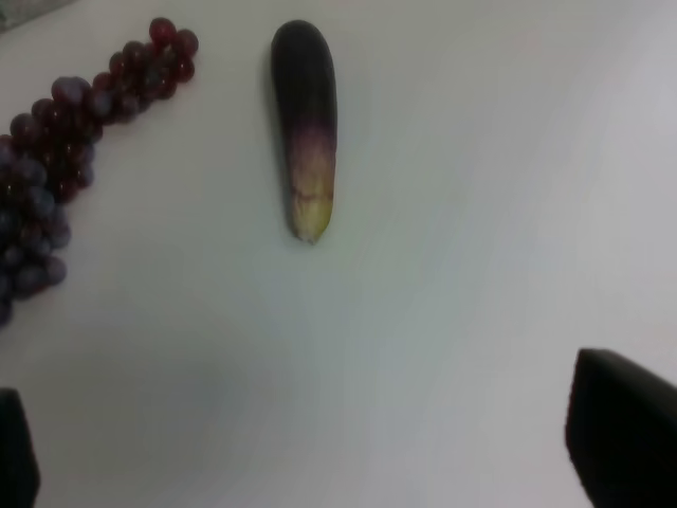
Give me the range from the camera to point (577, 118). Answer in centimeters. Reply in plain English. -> In this image, the depth of point (577, 118) is roughly 45.1 cm.
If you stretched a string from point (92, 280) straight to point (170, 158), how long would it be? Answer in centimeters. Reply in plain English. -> Straight-line distance, point (92, 280) to point (170, 158): 9.9 cm.
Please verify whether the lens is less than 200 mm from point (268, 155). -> Nope.
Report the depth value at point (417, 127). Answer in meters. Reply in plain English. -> Point (417, 127) has a depth from the camera of 0.451 m.
